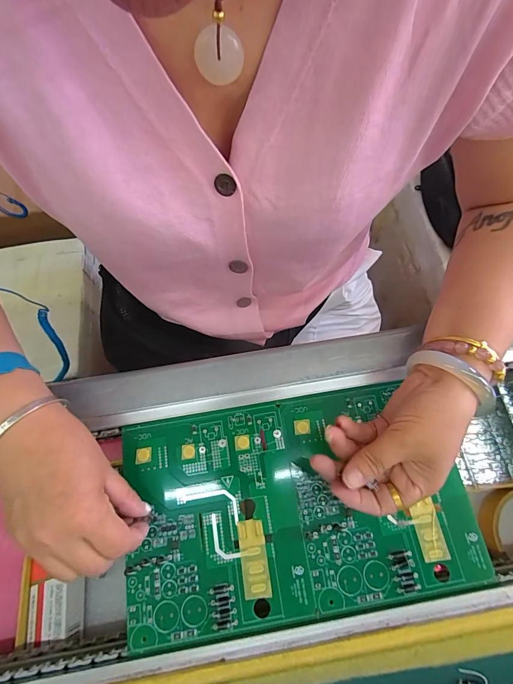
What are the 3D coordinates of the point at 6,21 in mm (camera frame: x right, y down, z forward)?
(-115, -148, 157)

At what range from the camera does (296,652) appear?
0.779 ft

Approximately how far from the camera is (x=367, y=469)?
233mm

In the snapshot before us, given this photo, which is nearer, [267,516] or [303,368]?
[267,516]

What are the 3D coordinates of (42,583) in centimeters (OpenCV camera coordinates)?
(-19.6, 22.0, 31.2)

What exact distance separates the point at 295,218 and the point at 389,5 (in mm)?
115

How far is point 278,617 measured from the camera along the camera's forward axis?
252 millimetres

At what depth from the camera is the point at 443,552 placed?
0.265 meters

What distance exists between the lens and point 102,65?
0.177 metres

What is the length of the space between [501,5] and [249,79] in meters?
0.126

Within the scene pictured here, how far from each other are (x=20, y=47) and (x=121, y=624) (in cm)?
43.5

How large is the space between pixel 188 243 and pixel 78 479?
0.177 meters

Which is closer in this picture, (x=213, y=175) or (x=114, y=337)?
(x=213, y=175)

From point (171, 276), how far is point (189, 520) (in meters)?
0.202

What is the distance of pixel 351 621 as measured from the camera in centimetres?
24.8

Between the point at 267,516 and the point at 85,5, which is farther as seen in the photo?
the point at 267,516

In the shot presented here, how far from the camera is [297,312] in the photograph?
386mm

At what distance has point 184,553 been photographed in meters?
0.268

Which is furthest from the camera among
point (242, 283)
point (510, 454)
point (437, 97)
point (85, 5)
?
point (510, 454)

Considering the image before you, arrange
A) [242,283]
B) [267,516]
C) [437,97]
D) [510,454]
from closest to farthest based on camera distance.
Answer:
[437,97] → [267,516] → [242,283] → [510,454]

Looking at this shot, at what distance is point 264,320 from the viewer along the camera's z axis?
0.365 metres

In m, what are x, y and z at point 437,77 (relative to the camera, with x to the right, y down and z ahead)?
(0.100, -0.146, 0.189)

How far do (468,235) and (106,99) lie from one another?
302 mm
